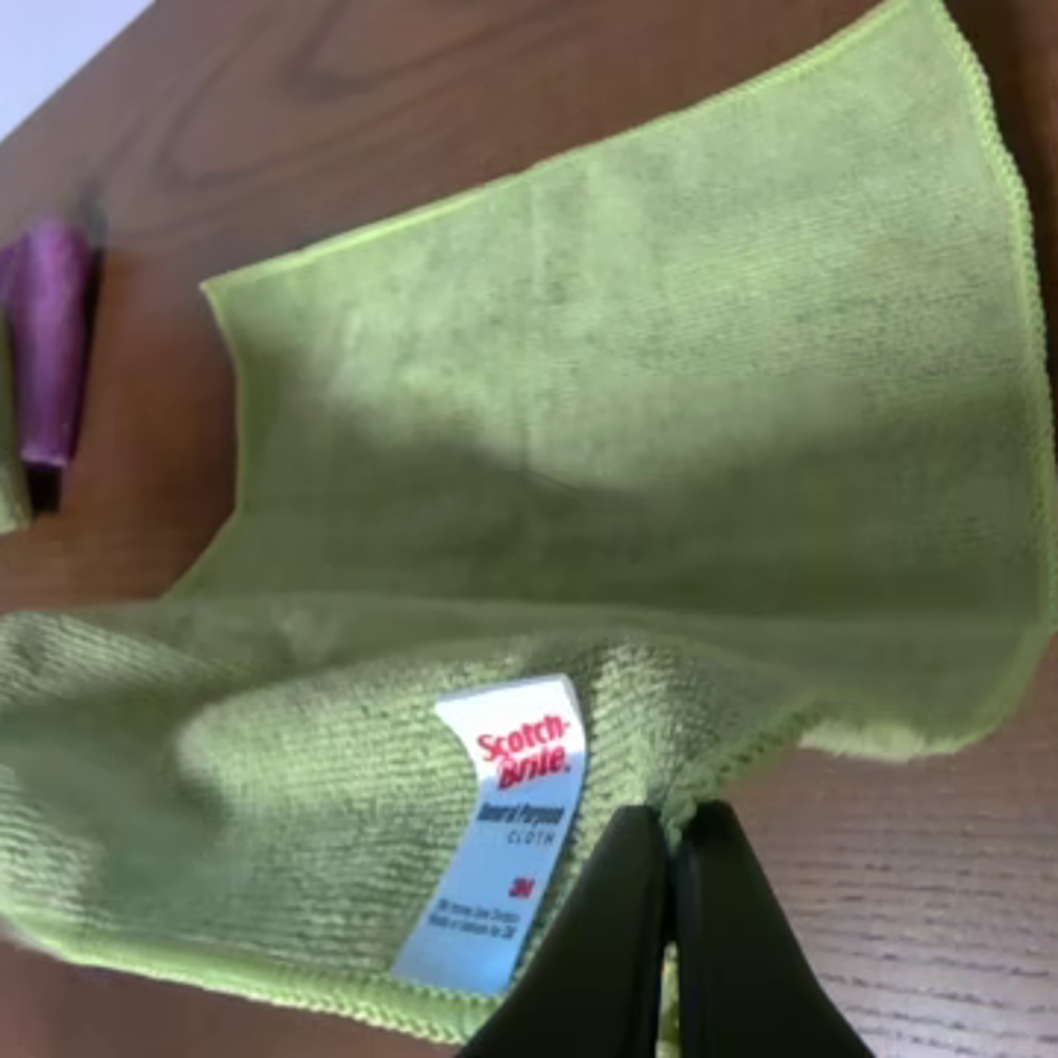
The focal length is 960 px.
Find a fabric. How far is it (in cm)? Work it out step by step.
Position in the image: (36, 277)
Endpoints: (22, 456), (33, 227)
Apparent span = sqrt((33 - 22)^2 + (456 - 227)^2) = 229 px
True span: about 11.8 cm
Depth = focal length * true span / apparent span = 960 * 11.8 / 229 = 49.5 cm
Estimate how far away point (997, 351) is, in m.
0.20
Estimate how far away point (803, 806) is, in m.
0.22
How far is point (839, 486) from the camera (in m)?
0.22
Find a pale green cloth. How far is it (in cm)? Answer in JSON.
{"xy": [645, 407], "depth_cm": 26.0}
